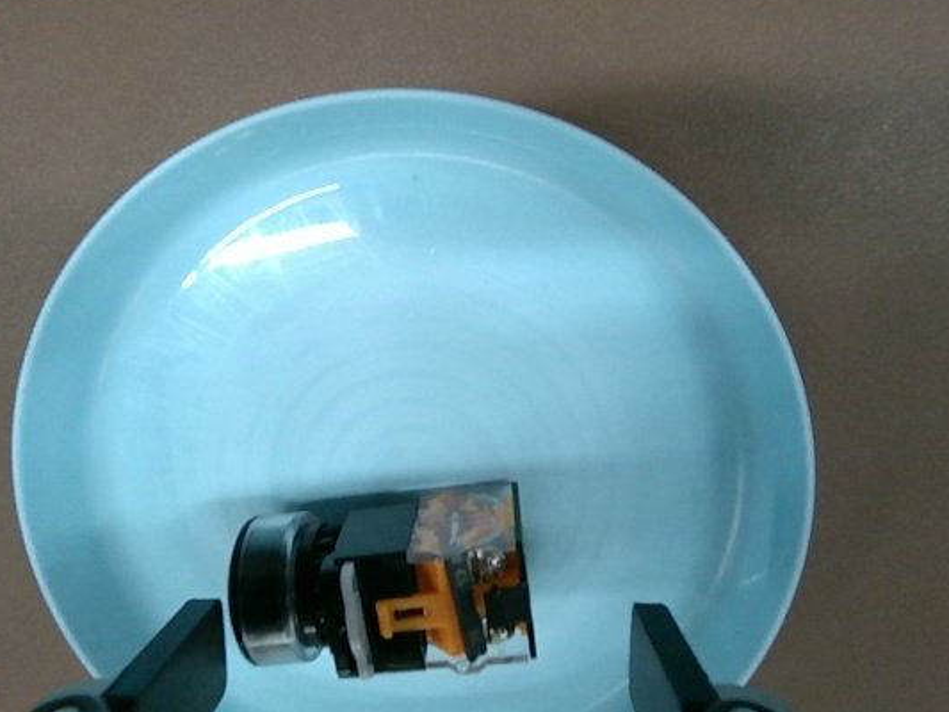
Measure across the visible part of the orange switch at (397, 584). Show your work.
Physical size ≈ 6.4 cm
Edges: (228, 603), (526, 571)
Apparent size = √((526 − 228)² + (603 − 571)²) = 300 px
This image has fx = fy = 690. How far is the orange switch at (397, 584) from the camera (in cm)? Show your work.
Distance = focal length × physical size / apparent size = 690 × 6.4 / 300 = 14.7 cm
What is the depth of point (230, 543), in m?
0.178
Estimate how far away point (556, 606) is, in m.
0.180
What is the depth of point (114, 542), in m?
0.175
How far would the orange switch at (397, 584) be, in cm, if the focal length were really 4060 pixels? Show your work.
Distance = focal length × physical size / apparent size = 4060 × 6.4 / 300 = 86.6 cm
